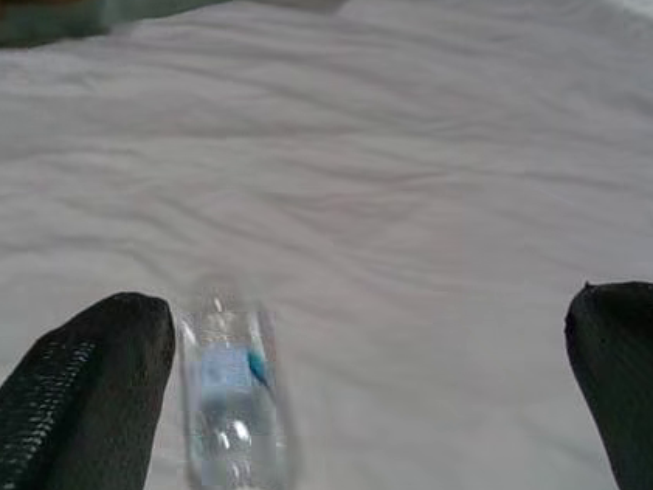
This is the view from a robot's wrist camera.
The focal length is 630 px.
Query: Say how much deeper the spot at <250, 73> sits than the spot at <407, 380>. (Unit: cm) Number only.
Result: 40.3
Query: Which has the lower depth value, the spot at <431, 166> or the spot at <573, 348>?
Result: spot at <573, 348>
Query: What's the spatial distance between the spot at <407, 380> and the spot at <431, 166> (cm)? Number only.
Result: 28.6
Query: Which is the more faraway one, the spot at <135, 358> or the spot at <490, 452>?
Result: spot at <490, 452>
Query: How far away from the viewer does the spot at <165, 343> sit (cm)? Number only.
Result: 10.4
